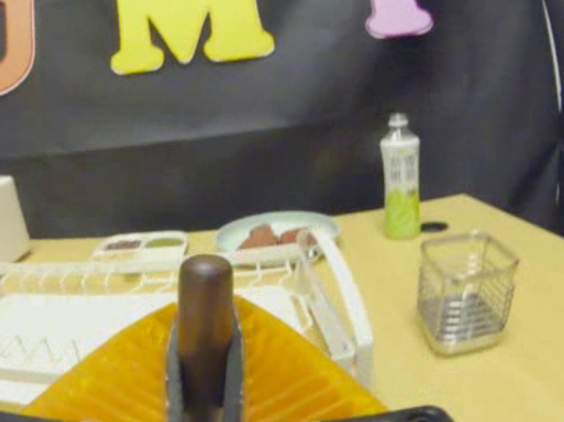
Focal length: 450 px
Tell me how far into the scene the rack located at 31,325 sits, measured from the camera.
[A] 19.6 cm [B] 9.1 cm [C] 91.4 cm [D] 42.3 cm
[D] 42.3 cm
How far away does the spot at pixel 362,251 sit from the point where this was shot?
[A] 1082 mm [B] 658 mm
[B] 658 mm
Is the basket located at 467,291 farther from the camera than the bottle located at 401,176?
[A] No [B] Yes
[A] No
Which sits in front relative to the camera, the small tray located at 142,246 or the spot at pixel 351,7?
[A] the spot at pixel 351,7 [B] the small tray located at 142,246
[B] the small tray located at 142,246
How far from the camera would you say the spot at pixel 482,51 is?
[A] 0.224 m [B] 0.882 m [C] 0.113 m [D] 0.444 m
[B] 0.882 m
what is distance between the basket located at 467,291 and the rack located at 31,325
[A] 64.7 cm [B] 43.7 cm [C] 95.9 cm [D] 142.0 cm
[B] 43.7 cm
